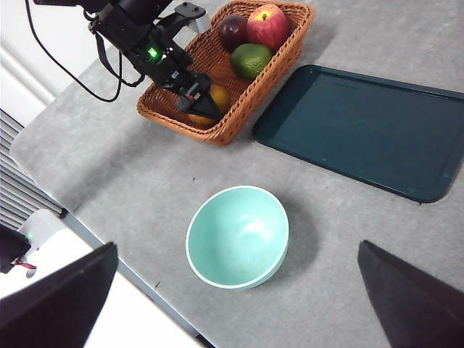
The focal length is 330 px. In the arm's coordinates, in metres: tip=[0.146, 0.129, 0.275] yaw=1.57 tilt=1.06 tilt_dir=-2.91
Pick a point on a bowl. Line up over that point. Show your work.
Bowl: at (238, 237)
Where the gripper would land: below the picture
Offset right in the picture ≈ -0.093 m
Offset up in the picture ≈ 0.132 m
Picture right, in the arm's axes = (cos(yaw), sin(yaw)) = (cos(1.57), sin(1.57)) = (0.001, 1.000)
Picture up, in the arm's axes = (-sin(yaw), cos(yaw)) = (-1.000, 0.001)
Move = offset right × picture right + offset up × picture up = -0.093 × (0.001, 1.000) + 0.132 × (-1.000, 0.001) = (-0.132, -0.093) m
Target = tip + move = (0.146, 0.129) + (-0.132, -0.093) = (0.014, 0.036) m
Length of the move = √((-0.132)² + (-0.093)²) = 0.161 m
Lined up to begin with (within 0.02 m)? 0.161 ≥ 0.02, so no
